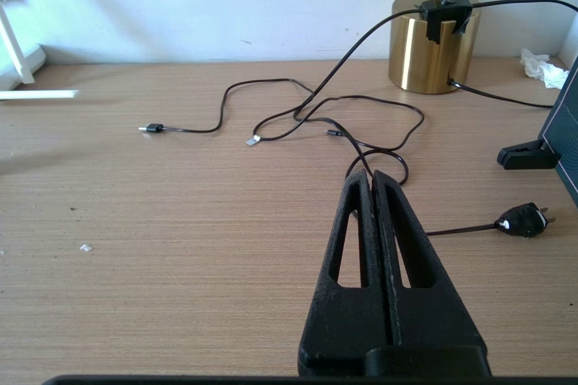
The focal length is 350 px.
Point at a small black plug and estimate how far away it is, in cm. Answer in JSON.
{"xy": [522, 222], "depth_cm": 33.6}
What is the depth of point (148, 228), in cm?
35.3
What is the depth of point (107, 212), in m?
0.37
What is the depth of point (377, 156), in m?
0.42
